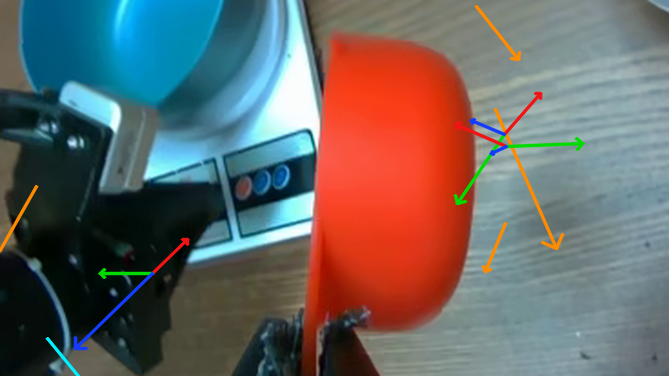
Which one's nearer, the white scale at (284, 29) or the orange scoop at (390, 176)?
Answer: The orange scoop
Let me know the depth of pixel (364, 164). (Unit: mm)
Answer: Approx. 100 millimetres
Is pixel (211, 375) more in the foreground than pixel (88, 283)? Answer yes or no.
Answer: No
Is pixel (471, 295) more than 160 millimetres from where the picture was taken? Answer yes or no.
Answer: Yes
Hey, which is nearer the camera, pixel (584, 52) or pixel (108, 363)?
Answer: Pixel (584, 52)
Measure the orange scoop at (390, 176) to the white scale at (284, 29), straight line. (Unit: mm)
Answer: Approx. 290 millimetres
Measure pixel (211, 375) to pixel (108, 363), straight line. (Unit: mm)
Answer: Approx. 95 millimetres
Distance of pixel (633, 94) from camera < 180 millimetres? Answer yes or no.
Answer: No
